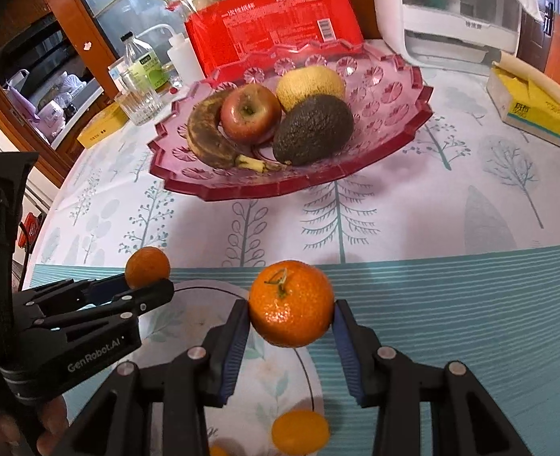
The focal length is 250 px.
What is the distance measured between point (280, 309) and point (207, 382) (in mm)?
47

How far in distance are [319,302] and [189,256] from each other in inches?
5.97

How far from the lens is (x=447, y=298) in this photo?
14.0cm

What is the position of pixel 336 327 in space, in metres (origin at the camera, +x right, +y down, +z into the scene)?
(0.025, 0.044, 0.101)

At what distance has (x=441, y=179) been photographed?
0.188 meters

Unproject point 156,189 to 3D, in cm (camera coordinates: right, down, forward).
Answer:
(-15.8, -5.1, 28.4)

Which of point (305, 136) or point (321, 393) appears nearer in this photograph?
point (321, 393)

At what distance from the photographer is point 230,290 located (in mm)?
189

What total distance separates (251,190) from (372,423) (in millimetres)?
168

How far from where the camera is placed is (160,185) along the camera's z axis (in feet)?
0.937

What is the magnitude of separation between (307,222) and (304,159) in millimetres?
58

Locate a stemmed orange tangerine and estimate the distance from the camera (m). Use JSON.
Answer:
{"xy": [291, 304], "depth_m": 0.104}

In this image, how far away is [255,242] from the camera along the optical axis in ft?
0.674

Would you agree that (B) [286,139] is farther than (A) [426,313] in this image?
Yes

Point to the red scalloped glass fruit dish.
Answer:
(390,98)

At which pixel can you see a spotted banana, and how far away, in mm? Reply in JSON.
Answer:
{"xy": [205, 138], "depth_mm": 211}

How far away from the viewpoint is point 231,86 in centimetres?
28.5

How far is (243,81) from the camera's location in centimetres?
28.7

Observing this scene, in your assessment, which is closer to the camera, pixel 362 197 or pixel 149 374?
pixel 149 374

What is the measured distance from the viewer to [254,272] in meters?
0.192
